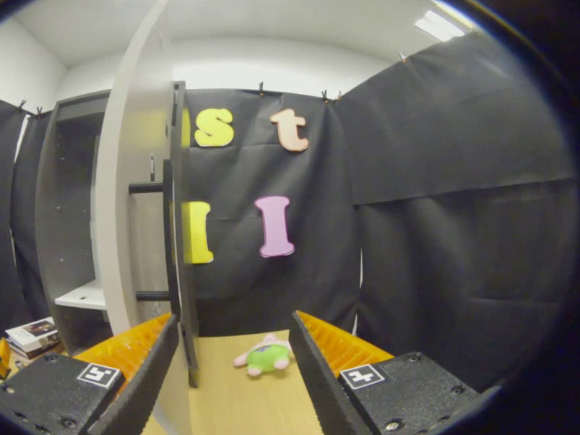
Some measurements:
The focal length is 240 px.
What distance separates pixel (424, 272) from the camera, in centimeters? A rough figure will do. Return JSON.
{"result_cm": 73}

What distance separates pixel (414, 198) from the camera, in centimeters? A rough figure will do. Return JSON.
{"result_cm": 77}

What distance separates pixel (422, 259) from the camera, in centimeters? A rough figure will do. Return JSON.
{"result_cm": 74}

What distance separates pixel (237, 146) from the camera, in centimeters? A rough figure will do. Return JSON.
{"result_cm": 99}

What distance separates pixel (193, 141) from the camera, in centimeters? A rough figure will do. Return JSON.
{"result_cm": 92}

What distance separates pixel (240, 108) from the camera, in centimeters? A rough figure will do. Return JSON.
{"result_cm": 100}

